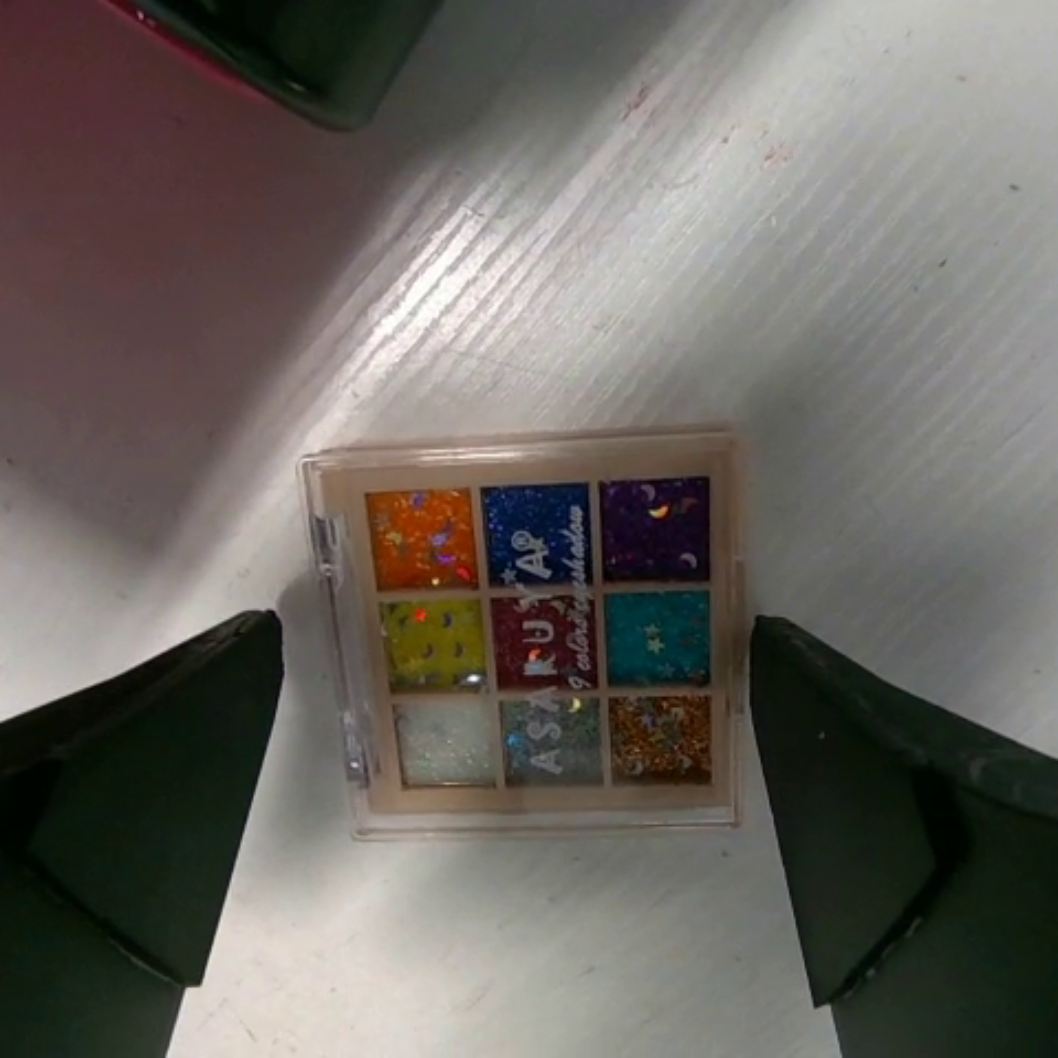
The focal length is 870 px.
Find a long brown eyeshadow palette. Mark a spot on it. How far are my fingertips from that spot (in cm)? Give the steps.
Where the fingertips would meet: pixel (509, 635), depth ≈ 14.9 cm
Long brown eyeshadow palette: pixel (536, 638), depth ≈ 15.2 cm
Forward = object depth − fingertip depth = 15.2 − 14.9 = 0.3 cm
Right of the fingertips ≈ 0.5 cm
Down from the fingertips ≈ 0.1 cm
Distance = √(forward² + right² + down²) = √(0.3² + 0.5² + 0.1²) = 0.6 cm
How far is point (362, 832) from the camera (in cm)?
16.7
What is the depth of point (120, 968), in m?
0.095
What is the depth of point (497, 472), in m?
0.143
